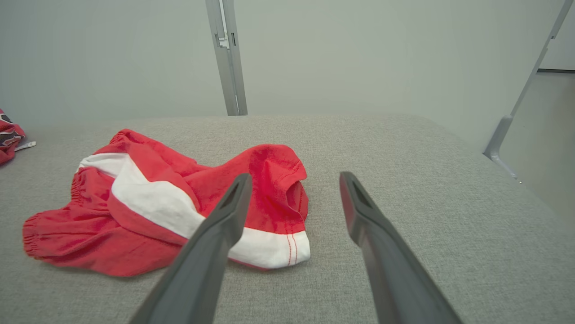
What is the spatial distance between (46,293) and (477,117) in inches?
44.10

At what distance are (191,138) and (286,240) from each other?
262mm

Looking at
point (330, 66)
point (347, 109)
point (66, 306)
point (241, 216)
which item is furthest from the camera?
point (347, 109)

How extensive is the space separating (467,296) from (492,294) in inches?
0.88

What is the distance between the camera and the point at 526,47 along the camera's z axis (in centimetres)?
64.2

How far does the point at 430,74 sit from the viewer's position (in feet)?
2.30

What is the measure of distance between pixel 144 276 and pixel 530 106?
1153 mm

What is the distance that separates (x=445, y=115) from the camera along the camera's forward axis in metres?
0.78

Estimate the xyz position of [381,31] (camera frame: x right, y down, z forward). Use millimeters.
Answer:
(282, -384, 640)

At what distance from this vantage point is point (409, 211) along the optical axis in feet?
0.78

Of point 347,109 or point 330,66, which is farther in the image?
point 347,109

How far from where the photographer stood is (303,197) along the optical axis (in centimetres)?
22.4

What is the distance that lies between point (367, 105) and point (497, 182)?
53.3 cm

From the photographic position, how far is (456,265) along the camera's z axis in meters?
0.19

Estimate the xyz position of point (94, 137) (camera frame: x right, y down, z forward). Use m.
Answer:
(-0.348, -0.045, 0.391)

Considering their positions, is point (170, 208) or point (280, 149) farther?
point (280, 149)

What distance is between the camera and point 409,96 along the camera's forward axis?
0.74m

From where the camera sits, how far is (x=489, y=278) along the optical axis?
18.0 centimetres

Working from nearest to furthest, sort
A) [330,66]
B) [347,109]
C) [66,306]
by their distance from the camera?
[66,306] → [330,66] → [347,109]

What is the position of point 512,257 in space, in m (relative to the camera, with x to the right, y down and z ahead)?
(0.212, 0.090, 0.194)

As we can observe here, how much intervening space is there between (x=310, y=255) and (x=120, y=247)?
0.16 metres

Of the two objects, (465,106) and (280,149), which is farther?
(465,106)

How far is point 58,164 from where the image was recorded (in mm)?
316
